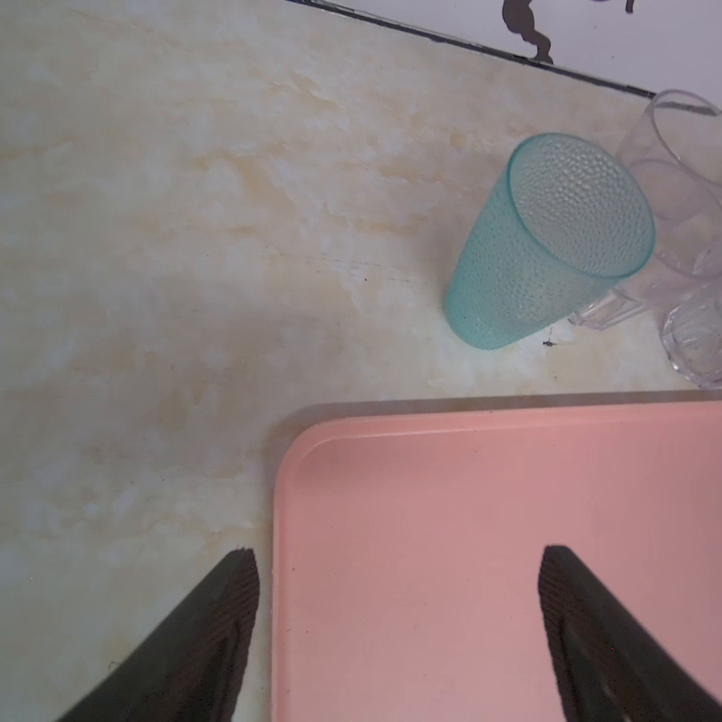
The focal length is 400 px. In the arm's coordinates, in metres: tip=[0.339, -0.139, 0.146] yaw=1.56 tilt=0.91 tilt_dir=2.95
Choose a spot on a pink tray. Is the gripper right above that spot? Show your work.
Pink tray: pixel (422, 507)
Going straight down, the gripper lands at: (334, 556)
Offset right in the picture: about 0.050 m
Offset up in the picture: about 0.024 m
Picture right, in the arm's axes = (cos(yaw), sin(yaw)) = (cos(1.56), sin(1.56)) = (0.011, 1.000)
Picture up, in the arm's axes = (-sin(yaw), cos(yaw)) = (-1.000, 0.011)
Move = offset right * picture right + offset up * picture up = 0.050 * (0.011, 1.000) + 0.024 * (-1.000, 0.011) = (-0.023, 0.050) m
Target = tip + move = (0.339, -0.139) + (-0.023, 0.050) = (0.316, -0.089) m
Length of the move = sqrt((-0.023)^2 + 0.050^2) = 0.055 m
Lined up (within 0.02 m)? 0.055 >= 0.02, so no
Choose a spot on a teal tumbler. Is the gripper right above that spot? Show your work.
Teal tumbler: pixel (527, 292)
Going straight down, the gripper lands at: (334, 556)
Offset right in the picture: about 0.081 m
Offset up in the picture: about 0.112 m
Picture right, in the arm's axes = (cos(yaw), sin(yaw)) = (cos(1.56), sin(1.56)) = (0.011, 1.000)
Picture up, in the arm's axes = (-sin(yaw), cos(yaw)) = (-1.000, 0.011)
Move = offset right * picture right + offset up * picture up = 0.081 * (0.011, 1.000) + 0.112 * (-1.000, 0.011) = (-0.111, 0.082) m
Target = tip + move = (0.339, -0.139) + (-0.111, 0.082) = (0.228, -0.057) m
Length of the move = sqrt((-0.111)^2 + 0.082^2) = 0.138 m
Lined up (within 0.02 m)? 0.138 >= 0.02, so no
